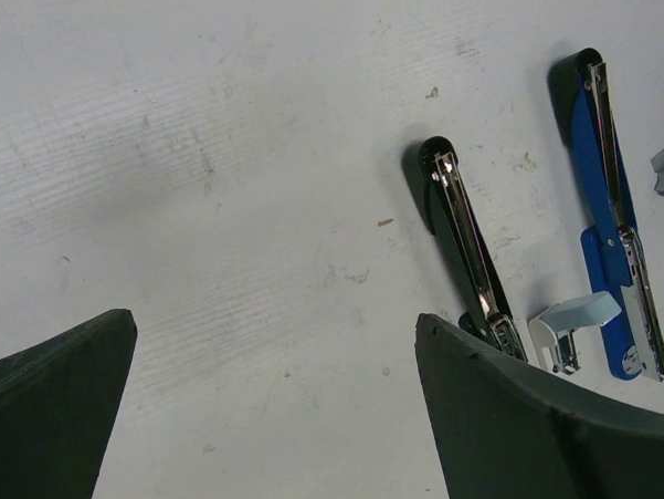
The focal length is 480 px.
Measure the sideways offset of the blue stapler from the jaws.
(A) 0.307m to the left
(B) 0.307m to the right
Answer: (B)
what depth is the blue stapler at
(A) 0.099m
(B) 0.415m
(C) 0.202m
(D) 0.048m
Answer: (B)
